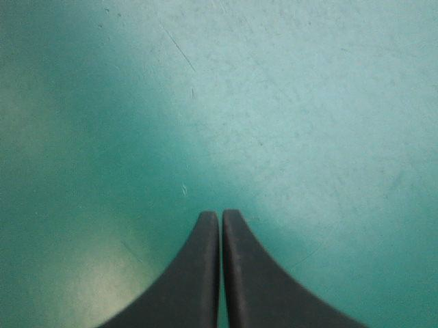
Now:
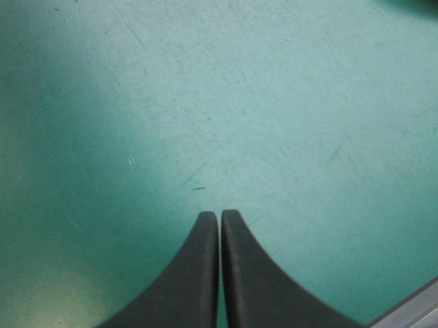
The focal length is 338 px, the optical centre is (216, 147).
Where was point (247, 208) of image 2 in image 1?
[302, 240]
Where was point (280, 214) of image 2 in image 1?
[336, 245]
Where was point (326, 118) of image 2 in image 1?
[389, 141]
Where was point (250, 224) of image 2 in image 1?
[304, 254]
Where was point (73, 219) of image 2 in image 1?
[132, 246]
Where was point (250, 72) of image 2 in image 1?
[304, 90]
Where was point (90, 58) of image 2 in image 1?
[137, 80]
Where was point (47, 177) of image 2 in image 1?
[105, 205]
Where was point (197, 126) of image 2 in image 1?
[249, 151]
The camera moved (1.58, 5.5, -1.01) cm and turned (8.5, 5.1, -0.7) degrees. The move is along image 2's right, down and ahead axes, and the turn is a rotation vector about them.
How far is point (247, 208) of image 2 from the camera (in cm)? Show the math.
Match in image 1: (302, 240)
Lens distortion: small
Without the rotation = (302, 240) rotated by (-8.5, -5.1, 0.7) degrees = (273, 295)
Shift in y = 295 − 208 = 87 px
Pixels from centre = 295 − 147 = 148 px
Depth = (focal length × move down − pixels from centre × move ahead) ÷ shift = (338 × 5.5 − 148 × (-1.01)) ÷ 87 = (1859 − (-149.48)) ÷ 87 = 2008.48 ÷ 87 = 23.1 cm
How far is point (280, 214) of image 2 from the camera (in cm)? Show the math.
Match in image 1: (336, 245)
Lens distortion: small
Without the rotation = (336, 245) rotated by (-8.5, -5.1, 0.7) degrees = (307, 300)
Shift in y = 300 − 214 = 86 px
Pixels from centre = 300 − 147 = 153 px
Depth = (focal length × move down − pixels from centre × move ahead) ÷ shift = (338 × 5.5 − 153 × (-1.01)) ÷ 86 = (1859 − (-154.53)) ÷ 86 = 2013.53 ÷ 86 = 23.4 cm
